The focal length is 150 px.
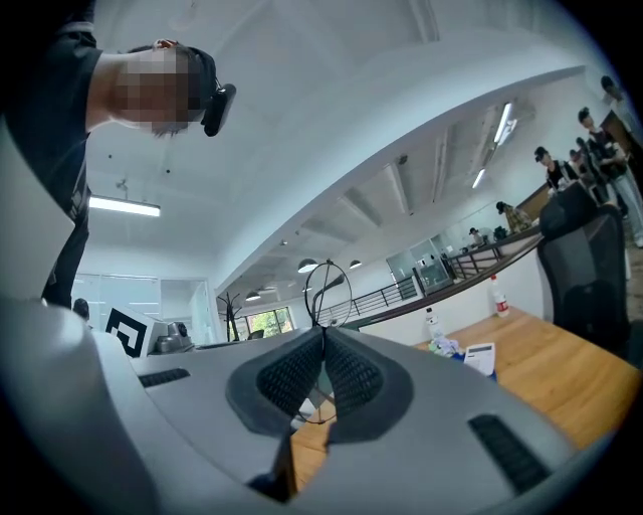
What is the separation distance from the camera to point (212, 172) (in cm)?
205.7

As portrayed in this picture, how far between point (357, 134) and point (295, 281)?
604.7cm

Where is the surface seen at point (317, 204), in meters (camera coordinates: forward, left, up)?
(1.475, 0.041, 0.499)

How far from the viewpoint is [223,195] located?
8.390 ft

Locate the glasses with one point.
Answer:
(331, 285)

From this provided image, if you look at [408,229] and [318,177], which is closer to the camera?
[318,177]

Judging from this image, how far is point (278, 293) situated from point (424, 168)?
642.7 cm

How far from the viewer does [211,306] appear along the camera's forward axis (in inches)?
97.34

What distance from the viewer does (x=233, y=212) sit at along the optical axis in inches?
98.29

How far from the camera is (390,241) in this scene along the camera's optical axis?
5.640m

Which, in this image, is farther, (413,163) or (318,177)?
(413,163)

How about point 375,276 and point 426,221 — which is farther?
point 375,276

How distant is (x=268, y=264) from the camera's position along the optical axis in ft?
17.505

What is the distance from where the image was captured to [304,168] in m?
1.524

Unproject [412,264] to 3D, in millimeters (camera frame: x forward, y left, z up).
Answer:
(5311, -3466, -367)

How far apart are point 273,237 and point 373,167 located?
1.319 metres

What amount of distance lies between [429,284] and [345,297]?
347.9 centimetres

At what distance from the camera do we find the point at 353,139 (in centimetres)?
120.3
